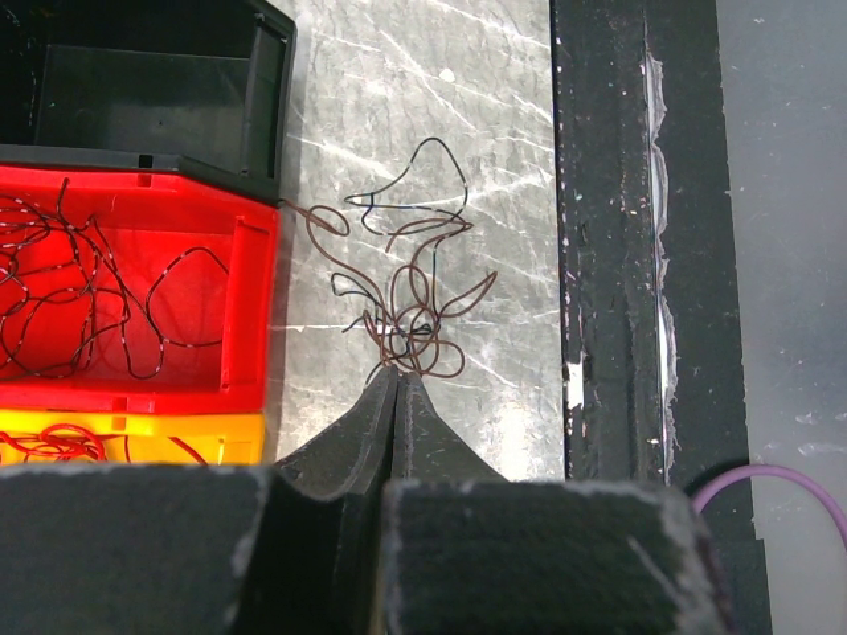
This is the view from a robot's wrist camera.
Toward the black plastic bin at pixel (115, 85) in the image: is the red plastic bin at pixel (154, 217) moved up or down?
Answer:
up
Which sideways direction is toward the yellow plastic bin at pixel (216, 439) for the gripper, left or right?
Answer:
left
Toward the black plastic bin at pixel (115, 85) in the image: is the yellow plastic bin at pixel (216, 439) moved up or down?
Answer:
up
With the wrist camera held in place, toward which side should the black plastic bin at pixel (115, 85) be moved to centre it horizontally in the image?
Answer:
right
Determine whether the red plastic bin at pixel (154, 217) lies to the right or left of the gripper in image coordinates.
Answer:
left
Would the fingertips stop short of being level with the black plastic bin at pixel (115, 85) if the gripper moved 10 centimeters the way it points? Return a boolean.
Answer:
true
